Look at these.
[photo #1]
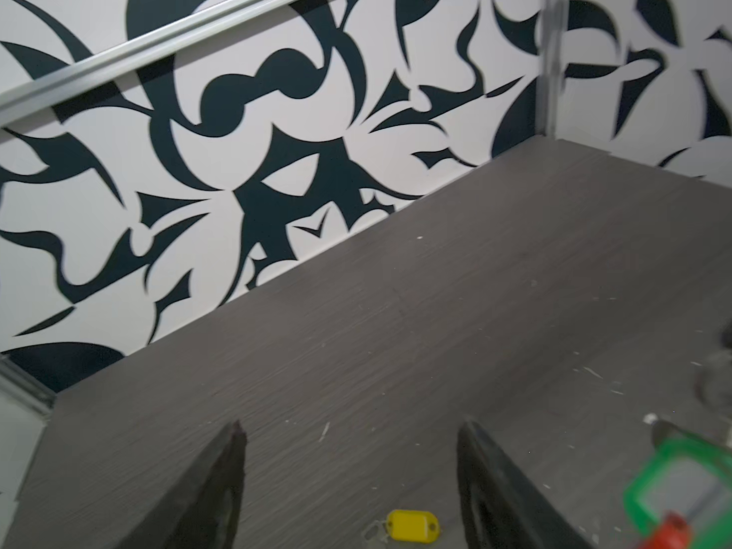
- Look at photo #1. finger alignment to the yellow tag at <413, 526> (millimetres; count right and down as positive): 64, 268
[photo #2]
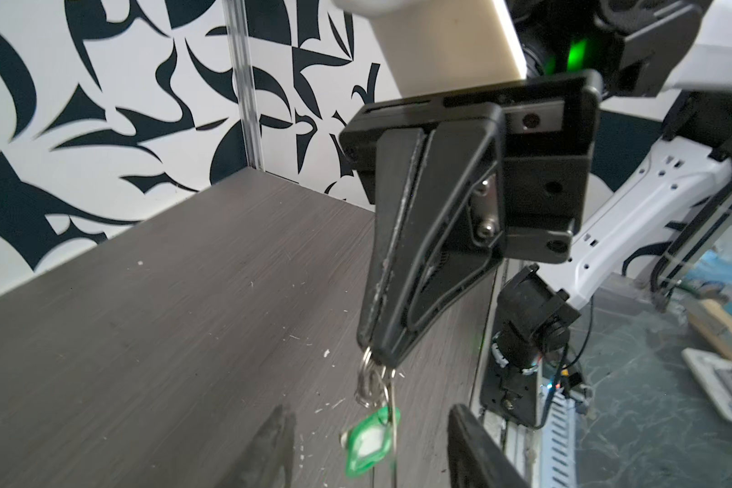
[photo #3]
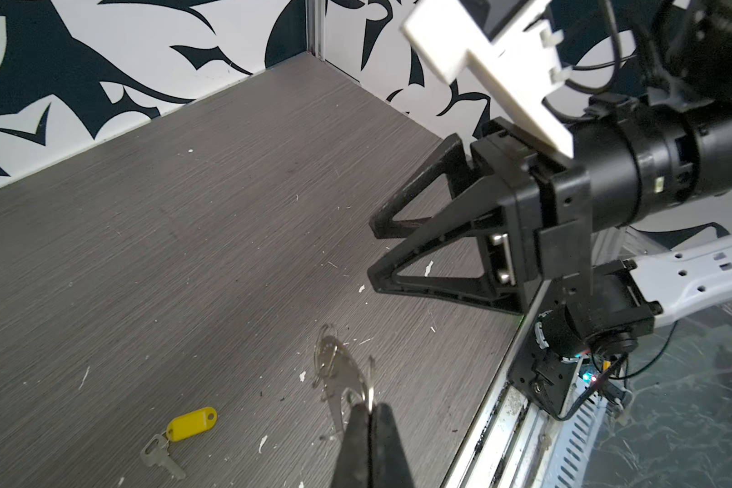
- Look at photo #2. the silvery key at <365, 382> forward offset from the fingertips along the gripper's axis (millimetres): 7
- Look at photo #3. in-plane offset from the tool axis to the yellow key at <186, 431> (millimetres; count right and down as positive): -194, 222
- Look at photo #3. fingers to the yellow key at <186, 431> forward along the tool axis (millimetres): 152
